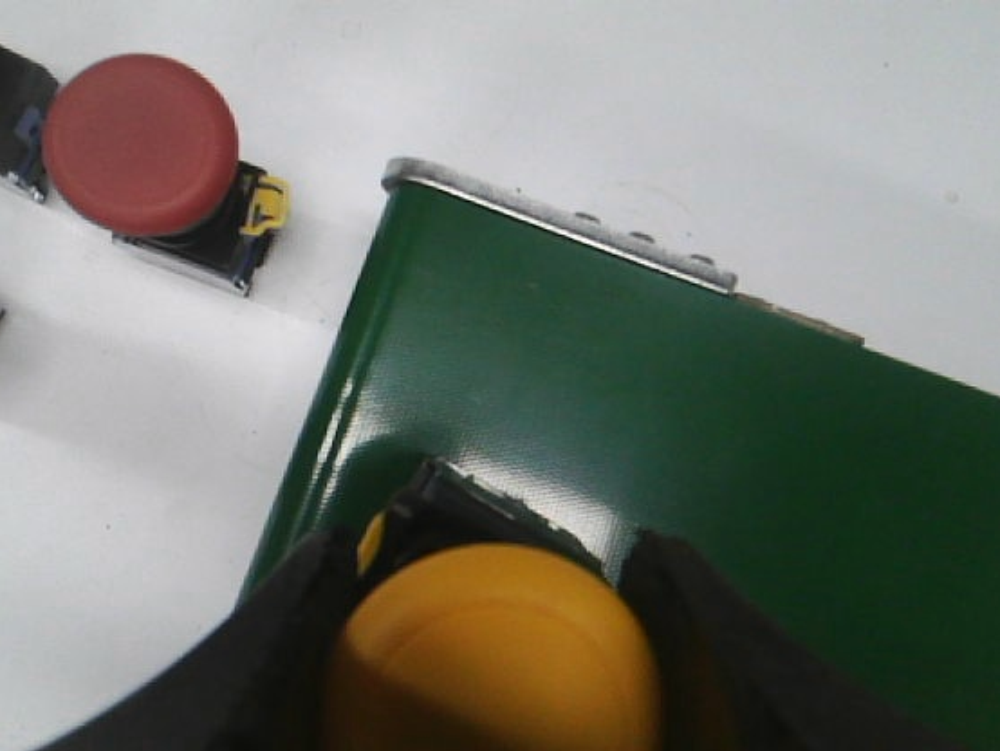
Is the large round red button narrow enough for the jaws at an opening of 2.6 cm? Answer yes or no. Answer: no
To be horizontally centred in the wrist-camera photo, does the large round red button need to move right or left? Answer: right
